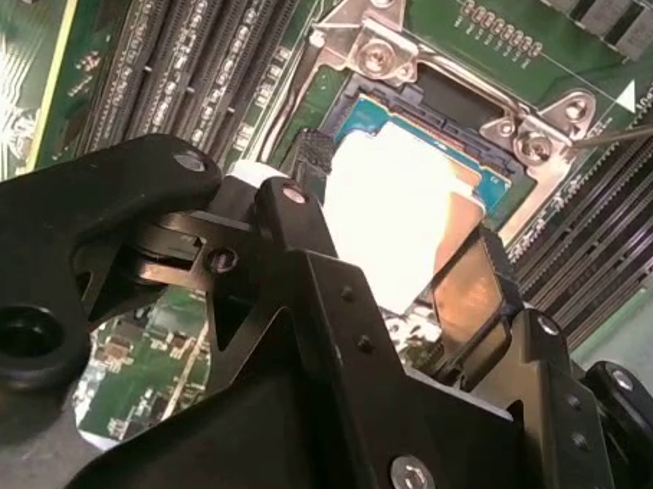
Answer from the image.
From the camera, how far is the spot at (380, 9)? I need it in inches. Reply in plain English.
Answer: In camera coordinates, the spot at (380, 9) has a depth of 4.9in.
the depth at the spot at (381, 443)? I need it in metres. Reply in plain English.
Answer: Measured from the camera, the spot at (381, 443) is 0.066m away.
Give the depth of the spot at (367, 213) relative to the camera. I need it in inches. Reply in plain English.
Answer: In this image, the depth of the spot at (367, 213) is roughly 5.6in.
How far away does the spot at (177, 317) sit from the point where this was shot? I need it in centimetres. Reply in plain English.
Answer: The range from the camera to the spot at (177, 317) is 18.5cm.
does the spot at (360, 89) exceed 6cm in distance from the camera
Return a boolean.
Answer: true
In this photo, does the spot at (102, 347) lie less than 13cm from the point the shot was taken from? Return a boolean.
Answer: false
